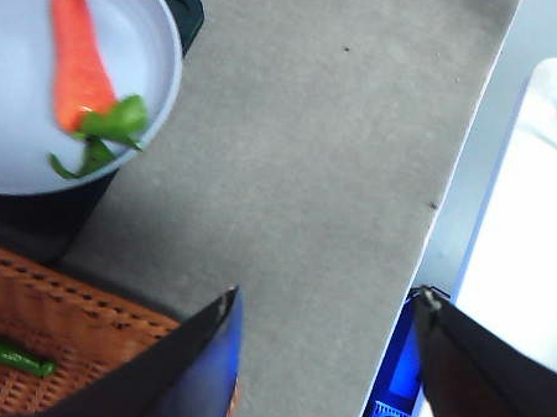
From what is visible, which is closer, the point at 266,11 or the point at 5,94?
the point at 5,94

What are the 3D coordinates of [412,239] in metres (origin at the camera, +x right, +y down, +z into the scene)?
(0.107, 0.025, 0.441)

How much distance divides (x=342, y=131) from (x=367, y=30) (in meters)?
0.107

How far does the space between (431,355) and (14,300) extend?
0.338m

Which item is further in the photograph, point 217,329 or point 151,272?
point 151,272

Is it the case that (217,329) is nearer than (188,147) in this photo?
Yes

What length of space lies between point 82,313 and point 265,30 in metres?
0.286

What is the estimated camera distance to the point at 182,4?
502 millimetres

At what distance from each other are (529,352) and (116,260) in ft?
1.026

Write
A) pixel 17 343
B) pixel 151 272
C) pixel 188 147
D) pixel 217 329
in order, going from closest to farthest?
pixel 217 329 < pixel 17 343 < pixel 151 272 < pixel 188 147

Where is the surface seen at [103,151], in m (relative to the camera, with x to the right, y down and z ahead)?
(-0.131, -0.043, 0.438)

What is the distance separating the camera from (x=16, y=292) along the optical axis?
0.377 m

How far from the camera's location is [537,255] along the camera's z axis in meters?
0.429

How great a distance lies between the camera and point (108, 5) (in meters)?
0.484

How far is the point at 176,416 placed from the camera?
9.1cm

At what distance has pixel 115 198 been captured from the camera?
44.6cm

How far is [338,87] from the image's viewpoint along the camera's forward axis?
1.595 ft

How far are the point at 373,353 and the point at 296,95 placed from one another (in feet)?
0.730

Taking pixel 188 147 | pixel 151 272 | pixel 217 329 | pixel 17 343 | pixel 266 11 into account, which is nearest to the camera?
pixel 217 329

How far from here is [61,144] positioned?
0.452 m

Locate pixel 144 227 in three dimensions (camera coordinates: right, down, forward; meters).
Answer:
(-0.102, 0.014, 0.440)

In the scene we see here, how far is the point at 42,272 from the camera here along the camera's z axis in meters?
0.368
